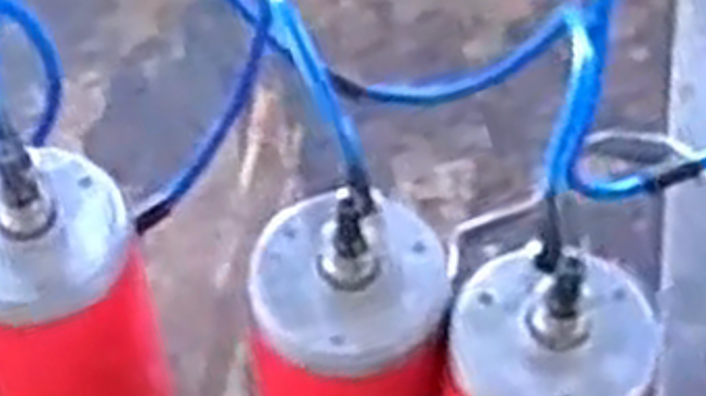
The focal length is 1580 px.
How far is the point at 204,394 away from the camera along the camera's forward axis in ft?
2.415

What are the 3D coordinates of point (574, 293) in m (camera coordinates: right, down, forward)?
(0.075, 0.033, 0.542)

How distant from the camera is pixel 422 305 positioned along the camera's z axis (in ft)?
1.904

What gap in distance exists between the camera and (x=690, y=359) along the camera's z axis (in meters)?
0.746

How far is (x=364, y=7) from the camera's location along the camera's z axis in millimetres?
866

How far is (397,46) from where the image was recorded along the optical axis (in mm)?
839

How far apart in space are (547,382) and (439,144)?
0.926 ft

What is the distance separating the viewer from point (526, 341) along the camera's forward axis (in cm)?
56.4

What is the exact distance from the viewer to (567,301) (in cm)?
54.3

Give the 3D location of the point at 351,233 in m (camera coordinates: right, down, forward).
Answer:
(0.000, 0.013, 0.561)

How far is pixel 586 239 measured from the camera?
786 mm

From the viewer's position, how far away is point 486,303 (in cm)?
57.1

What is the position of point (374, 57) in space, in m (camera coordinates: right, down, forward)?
(0.011, -0.074, 0.835)
